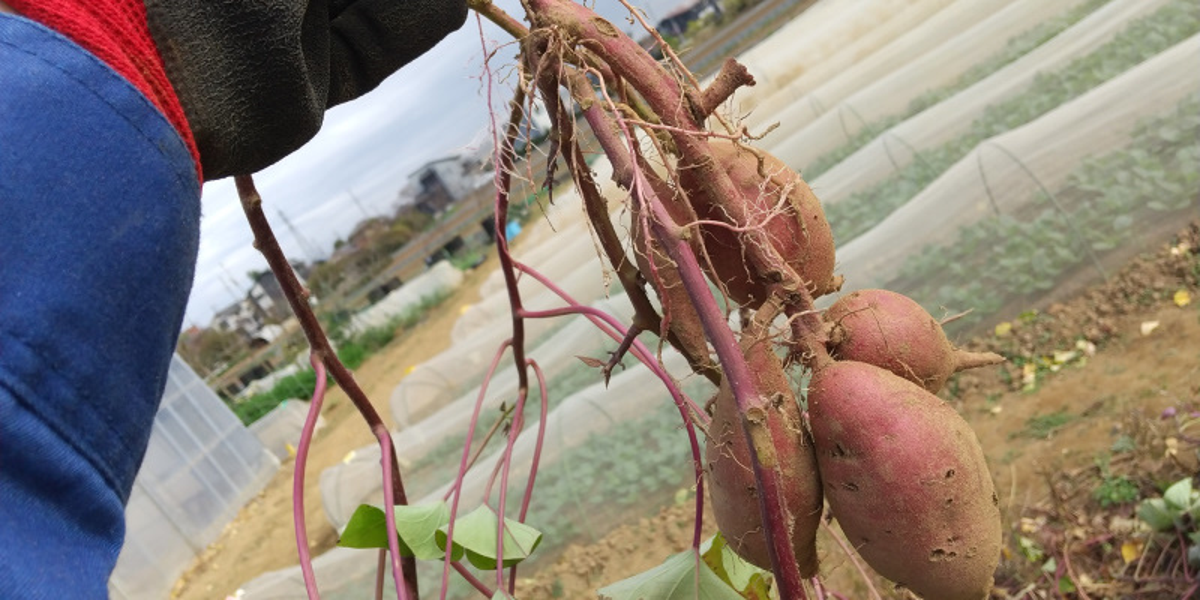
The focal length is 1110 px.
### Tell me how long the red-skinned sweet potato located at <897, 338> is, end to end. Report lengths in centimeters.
10.2

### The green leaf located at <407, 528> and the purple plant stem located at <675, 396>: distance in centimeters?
23.5

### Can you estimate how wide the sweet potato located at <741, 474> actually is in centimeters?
5.5

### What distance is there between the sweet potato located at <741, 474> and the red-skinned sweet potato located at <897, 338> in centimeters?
12.0

